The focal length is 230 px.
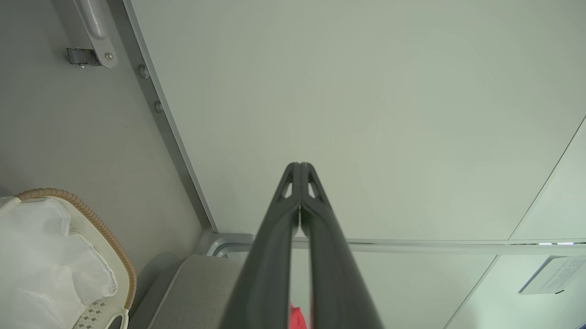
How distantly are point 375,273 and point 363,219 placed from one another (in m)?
0.303

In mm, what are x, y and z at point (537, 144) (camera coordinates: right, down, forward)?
(641, -30, 558)

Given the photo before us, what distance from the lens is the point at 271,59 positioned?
0.539 metres

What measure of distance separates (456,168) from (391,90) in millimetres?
316

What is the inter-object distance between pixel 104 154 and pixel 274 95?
43.9cm

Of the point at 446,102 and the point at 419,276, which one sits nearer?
the point at 446,102

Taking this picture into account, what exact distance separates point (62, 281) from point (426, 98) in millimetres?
846

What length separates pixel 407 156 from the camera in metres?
0.635

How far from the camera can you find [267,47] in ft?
1.723

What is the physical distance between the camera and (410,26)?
0.462 meters

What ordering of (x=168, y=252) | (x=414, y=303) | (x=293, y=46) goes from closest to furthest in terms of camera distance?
(x=293, y=46), (x=168, y=252), (x=414, y=303)

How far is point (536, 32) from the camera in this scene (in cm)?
43.0

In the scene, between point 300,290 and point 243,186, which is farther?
point 300,290

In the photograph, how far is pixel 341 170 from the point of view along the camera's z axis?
0.694m

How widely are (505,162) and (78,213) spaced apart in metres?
0.969

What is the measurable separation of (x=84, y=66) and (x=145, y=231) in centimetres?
45.4

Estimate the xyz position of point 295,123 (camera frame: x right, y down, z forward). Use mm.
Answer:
(3, -91, 624)

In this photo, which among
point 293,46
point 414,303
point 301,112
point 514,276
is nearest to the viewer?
point 293,46

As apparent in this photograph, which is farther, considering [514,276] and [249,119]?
[514,276]

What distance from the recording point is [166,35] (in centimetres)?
52.8

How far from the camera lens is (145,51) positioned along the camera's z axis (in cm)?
55.3

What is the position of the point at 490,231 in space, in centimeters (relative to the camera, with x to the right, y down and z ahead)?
(68.9, 27.1, 75.7)

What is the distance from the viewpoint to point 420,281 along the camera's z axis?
921 millimetres
